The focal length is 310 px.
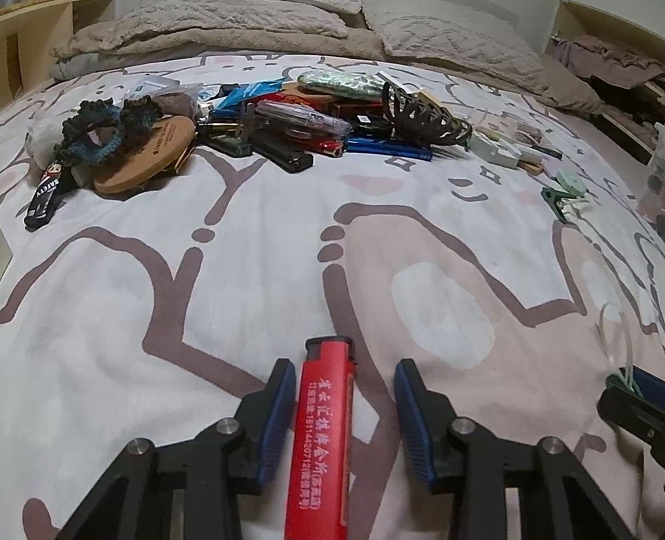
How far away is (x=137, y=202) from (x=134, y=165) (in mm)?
36

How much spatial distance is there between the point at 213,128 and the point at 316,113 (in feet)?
0.33

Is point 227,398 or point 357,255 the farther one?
point 357,255

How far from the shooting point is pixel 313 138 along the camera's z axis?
0.25m

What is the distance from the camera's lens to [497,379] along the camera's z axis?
115 mm

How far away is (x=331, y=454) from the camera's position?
0.278 feet

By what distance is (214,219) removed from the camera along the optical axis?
173 mm

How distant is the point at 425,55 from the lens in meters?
0.69

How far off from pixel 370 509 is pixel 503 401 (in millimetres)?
71

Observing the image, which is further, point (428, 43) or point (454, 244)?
point (428, 43)

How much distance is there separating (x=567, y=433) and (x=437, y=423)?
8.6 centimetres

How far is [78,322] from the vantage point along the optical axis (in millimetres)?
109

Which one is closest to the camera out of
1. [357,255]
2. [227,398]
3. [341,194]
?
[227,398]

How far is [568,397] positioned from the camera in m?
0.11

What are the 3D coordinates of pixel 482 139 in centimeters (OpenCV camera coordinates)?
(16.9, -15.3, 30.0)

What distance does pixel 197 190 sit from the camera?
7.66 inches

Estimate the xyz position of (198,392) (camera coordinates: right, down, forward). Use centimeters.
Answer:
(-5.0, 4.5, 10.1)

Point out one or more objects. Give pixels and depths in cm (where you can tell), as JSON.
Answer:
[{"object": "open wall niche", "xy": [616, 57]}, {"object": "folded blanket", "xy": [205, 29]}, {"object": "patterned bedspread", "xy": [155, 308], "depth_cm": 12.4}]
